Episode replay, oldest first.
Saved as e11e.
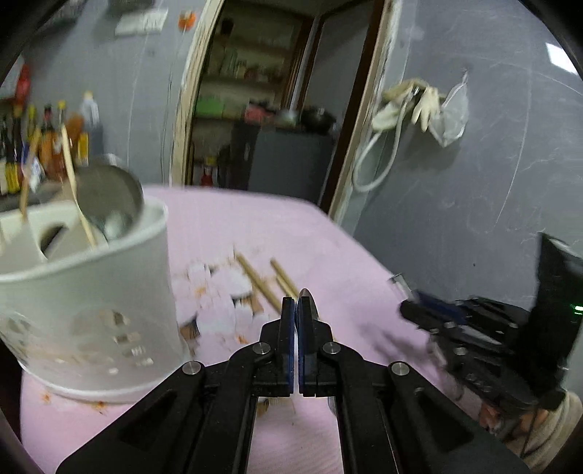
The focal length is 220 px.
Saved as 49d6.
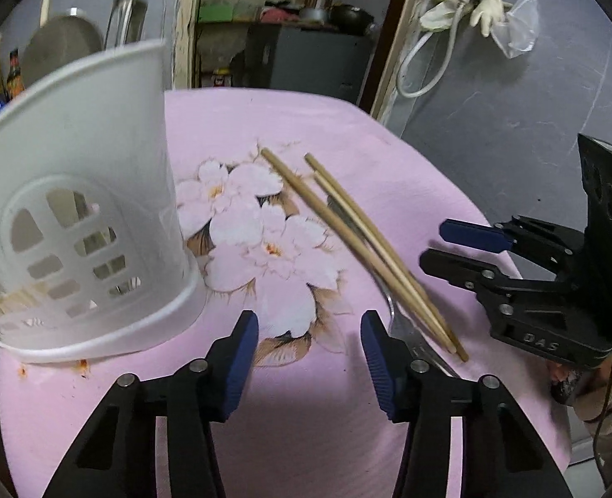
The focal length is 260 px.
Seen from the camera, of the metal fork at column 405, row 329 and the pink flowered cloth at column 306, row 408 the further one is the metal fork.
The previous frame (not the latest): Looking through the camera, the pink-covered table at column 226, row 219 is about 36.2 centimetres away.
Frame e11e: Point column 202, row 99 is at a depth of 143.4 centimetres.
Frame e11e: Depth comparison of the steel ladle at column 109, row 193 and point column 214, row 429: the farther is the steel ladle at column 109, row 193.
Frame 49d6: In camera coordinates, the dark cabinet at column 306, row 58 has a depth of 89.6 centimetres.
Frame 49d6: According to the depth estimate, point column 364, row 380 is 12.2 centimetres from the camera.
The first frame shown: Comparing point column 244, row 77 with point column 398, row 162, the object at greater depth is point column 244, row 77.
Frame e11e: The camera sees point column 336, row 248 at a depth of 36.1 centimetres.
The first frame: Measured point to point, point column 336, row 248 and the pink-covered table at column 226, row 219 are 18.8 centimetres apart.
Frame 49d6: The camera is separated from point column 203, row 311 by 13.2 centimetres.
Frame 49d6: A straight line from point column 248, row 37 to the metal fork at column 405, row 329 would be 158.4 centimetres long.
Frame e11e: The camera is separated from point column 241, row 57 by 139.5 centimetres.
